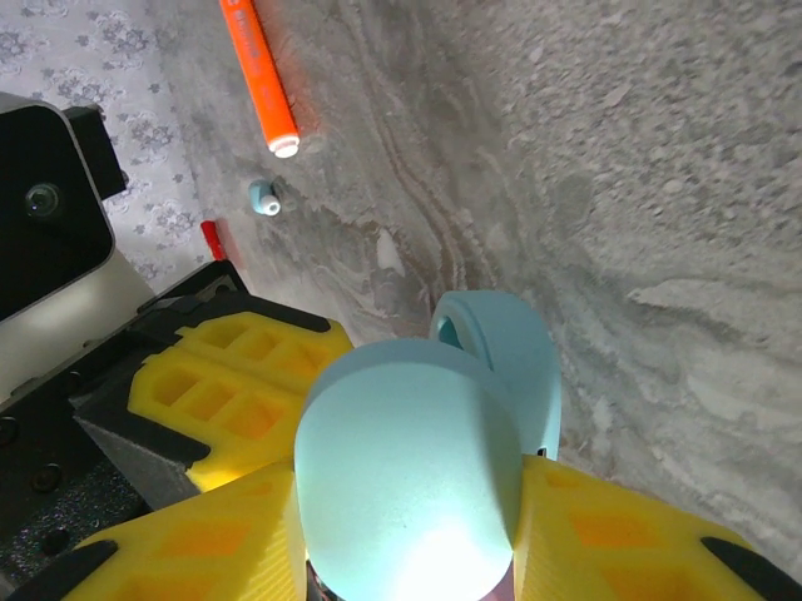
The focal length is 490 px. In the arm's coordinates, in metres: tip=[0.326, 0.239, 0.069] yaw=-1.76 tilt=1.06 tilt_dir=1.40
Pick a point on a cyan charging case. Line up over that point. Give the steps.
Cyan charging case: pixel (407, 463)
Going straight down, the gripper lands at: (522, 434)
Gap right in the image ≈ 0.008 m, ignoring height (the point only appears left of the landing spot because of the viewpoint)
Gap up in the image ≈ 0.014 m, ignoring height (the point only appears below the landing spot because of the viewpoint)
Image right, in the arm's axes = (cos(yaw), sin(yaw)) = (cos(-1.76), sin(-1.76)) = (-0.188, -0.982)
Image up, in the arm's axes = (-sin(yaw), cos(yaw)) = (0.982, -0.188)
Move = gap right × image right + gap up × image up = 0.008 × (-0.188, -0.982) + 0.014 × (0.982, -0.188) = (0.012, -0.010) m
Goal = tip + move = (0.326, 0.239) + (0.012, -0.010) = (0.338, 0.229) m
Distance to move = √(0.012² + (-0.010)²) = 0.016 m
Already lined up (within 0.02 m)? 0.016 < 0.02, so yes
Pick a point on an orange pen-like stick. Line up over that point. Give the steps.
Orange pen-like stick: pixel (260, 69)
Going straight down, the gripper lands at: (522, 434)
Gap right in the image ≈ -0.208 m
Gap up in the image ≈ 0.071 m
Image right, in the arm's axes = (cos(yaw), sin(yaw)) = (cos(-1.76), sin(-1.76)) = (-0.188, -0.982)
Image up, in the arm's axes = (-sin(yaw), cos(yaw)) = (0.982, -0.188)
Move = gap right × image right + gap up × image up = -0.208 × (-0.188, -0.982) + 0.071 × (0.982, -0.188) = (0.109, 0.191) m
Goal = tip + move = (0.326, 0.239) + (0.109, 0.191) = (0.435, 0.430) m
Distance to move = √(0.109² + 0.191²) = 0.220 m
Already lined up (within 0.02 m)? 0.220 ≥ 0.02, so no
